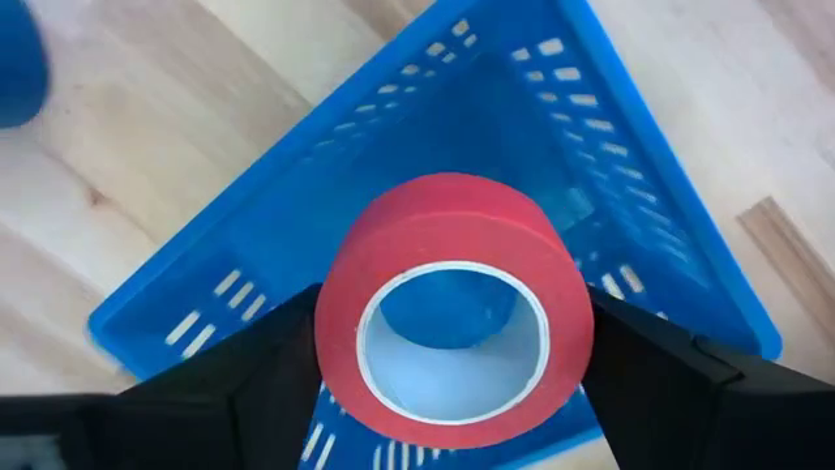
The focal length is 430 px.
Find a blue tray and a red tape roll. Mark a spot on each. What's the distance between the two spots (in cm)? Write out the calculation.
Blue tray: pixel (493, 97), depth ≈ 14.1 cm
Red tape roll: pixel (450, 398), depth ≈ 9.8 cm
Gap in the image plane ≈ 8.6 cm
Depth gap = 14.1 − 9.8 = 4.3 cm
Distance = √(gap in the image plane² + depth gap²) = √(8.6² + 4.3²) = 9.6 cm
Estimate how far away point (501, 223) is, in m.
0.077
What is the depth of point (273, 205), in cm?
16.5
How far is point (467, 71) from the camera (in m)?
0.138
